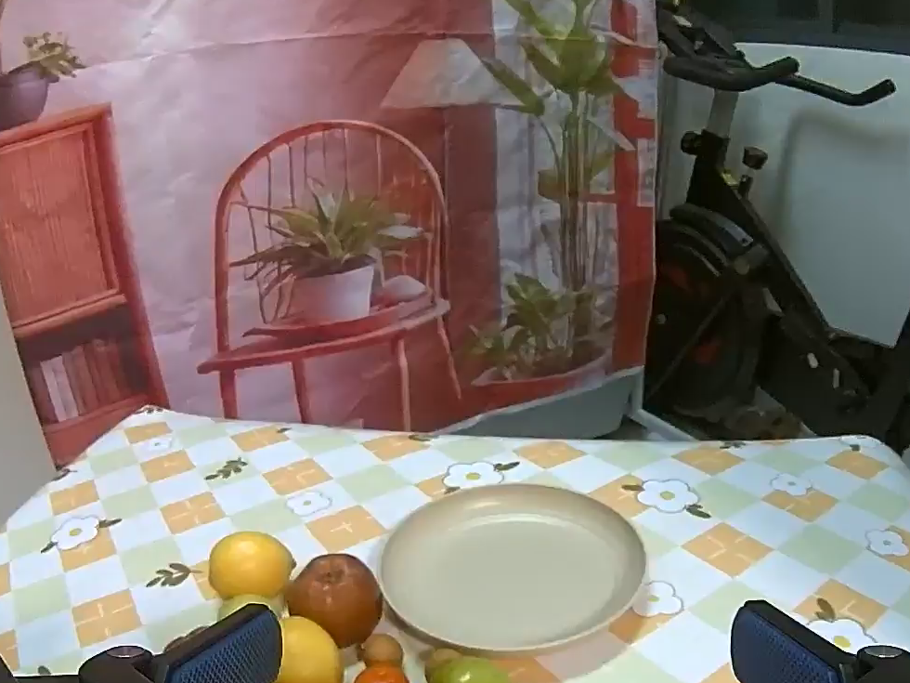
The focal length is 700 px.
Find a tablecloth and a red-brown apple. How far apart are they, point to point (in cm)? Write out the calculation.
Tablecloth: pixel (771, 530), depth ≈ 55.4 cm
Red-brown apple: pixel (336, 597), depth ≈ 43.5 cm
Offset across the image ≈ 33.4 cm
Depth offset = 55.4 − 43.5 = 11.9 cm
Distance = √(offset across the image² + depth offset²) = √(33.4² + 11.9²) = 35.5 cm
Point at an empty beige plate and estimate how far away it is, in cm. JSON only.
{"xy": [514, 567], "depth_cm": 52.4}
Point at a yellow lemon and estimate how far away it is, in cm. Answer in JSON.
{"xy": [250, 564], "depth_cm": 47.1}
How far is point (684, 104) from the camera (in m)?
1.391
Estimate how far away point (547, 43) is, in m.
1.122
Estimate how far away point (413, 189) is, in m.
1.110
